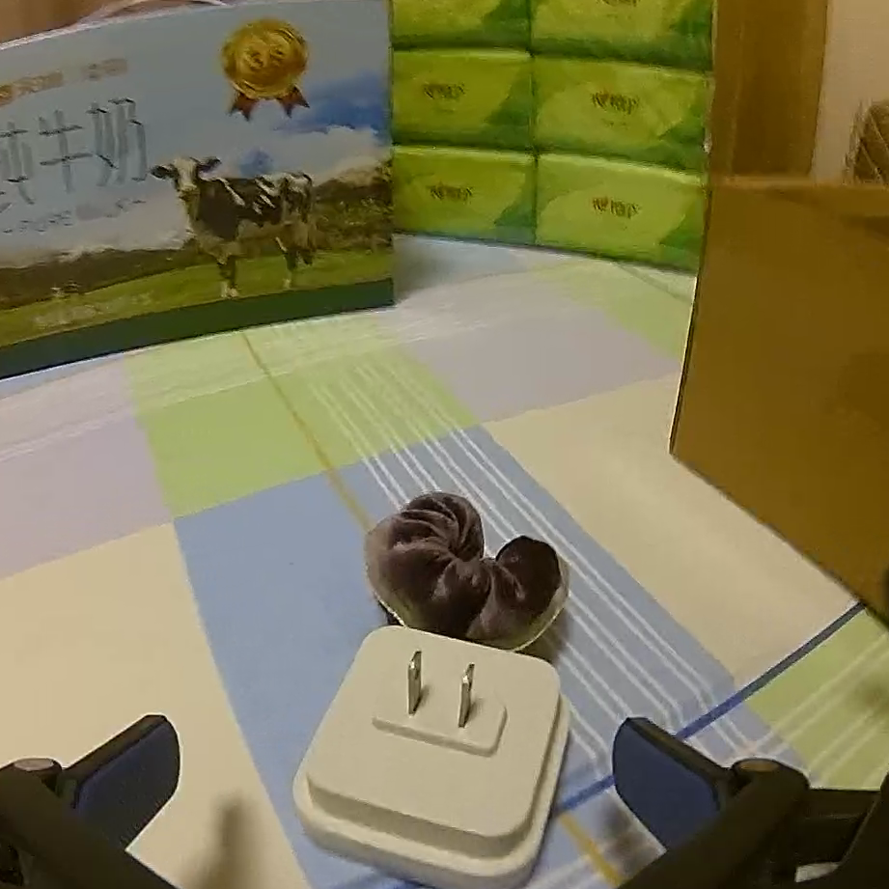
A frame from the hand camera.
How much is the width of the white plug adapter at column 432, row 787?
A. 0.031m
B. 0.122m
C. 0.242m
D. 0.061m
D. 0.061m
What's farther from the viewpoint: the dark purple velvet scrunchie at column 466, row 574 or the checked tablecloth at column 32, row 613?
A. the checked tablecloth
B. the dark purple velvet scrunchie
A. the checked tablecloth
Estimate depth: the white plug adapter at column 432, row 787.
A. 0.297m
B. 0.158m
B. 0.158m
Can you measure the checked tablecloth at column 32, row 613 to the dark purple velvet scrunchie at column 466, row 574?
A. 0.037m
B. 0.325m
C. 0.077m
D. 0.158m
D. 0.158m
